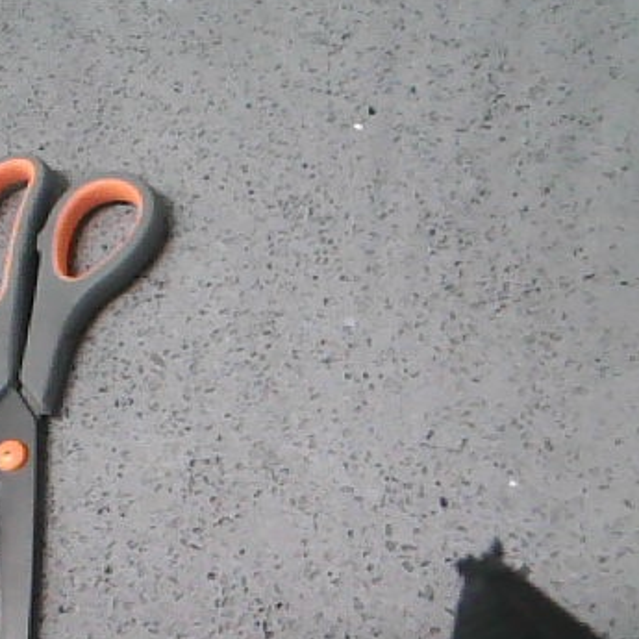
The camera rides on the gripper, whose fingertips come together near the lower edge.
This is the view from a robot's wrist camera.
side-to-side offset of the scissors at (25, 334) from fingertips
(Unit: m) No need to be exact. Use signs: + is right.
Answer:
-0.07
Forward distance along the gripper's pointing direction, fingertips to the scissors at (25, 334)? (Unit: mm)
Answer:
186
